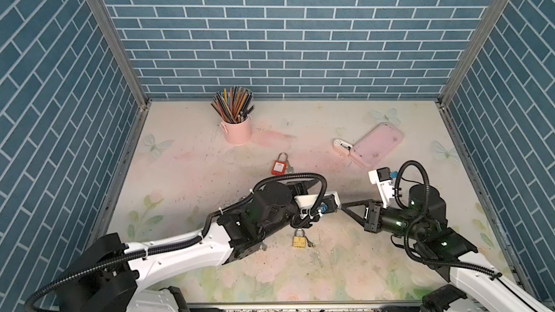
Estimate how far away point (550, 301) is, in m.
0.79
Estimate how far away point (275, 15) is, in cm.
99.7
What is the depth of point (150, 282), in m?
0.47
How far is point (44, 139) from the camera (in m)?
0.75
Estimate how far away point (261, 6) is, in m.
0.97
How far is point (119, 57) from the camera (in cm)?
109.6
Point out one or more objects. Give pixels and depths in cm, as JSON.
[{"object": "coloured pencils bundle", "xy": [234, 104], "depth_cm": 105.4}, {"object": "pink case", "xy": [383, 138], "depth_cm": 110.2}, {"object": "white small device", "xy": [337, 142], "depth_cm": 108.0}, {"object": "pink pencil cup", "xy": [237, 134], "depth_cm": 104.3}]
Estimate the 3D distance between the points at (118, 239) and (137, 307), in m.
0.14
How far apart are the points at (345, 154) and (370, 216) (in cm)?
35.5
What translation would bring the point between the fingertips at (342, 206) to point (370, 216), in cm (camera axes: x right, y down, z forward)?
5.1, 0.9, -5.6
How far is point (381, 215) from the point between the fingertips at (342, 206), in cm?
10.3
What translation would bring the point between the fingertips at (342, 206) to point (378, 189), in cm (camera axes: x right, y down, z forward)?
7.1, -5.3, -5.5
